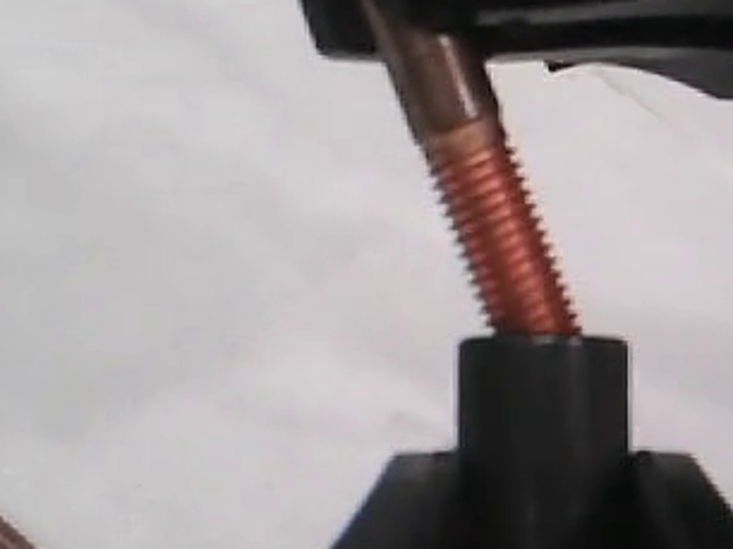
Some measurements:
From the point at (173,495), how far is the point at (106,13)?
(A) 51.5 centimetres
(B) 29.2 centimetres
(B) 29.2 centimetres
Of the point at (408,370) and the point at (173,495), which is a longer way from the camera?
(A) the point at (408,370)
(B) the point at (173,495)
(A) the point at (408,370)
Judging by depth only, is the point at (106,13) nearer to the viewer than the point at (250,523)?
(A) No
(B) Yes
(A) No
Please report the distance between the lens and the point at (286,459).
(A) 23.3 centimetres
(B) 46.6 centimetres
(B) 46.6 centimetres
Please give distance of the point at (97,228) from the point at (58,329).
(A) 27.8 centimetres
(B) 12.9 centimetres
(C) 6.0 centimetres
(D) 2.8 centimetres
(C) 6.0 centimetres
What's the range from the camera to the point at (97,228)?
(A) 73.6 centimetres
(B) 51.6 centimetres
(B) 51.6 centimetres
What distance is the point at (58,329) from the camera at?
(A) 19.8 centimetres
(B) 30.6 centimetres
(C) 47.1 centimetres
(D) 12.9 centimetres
(C) 47.1 centimetres
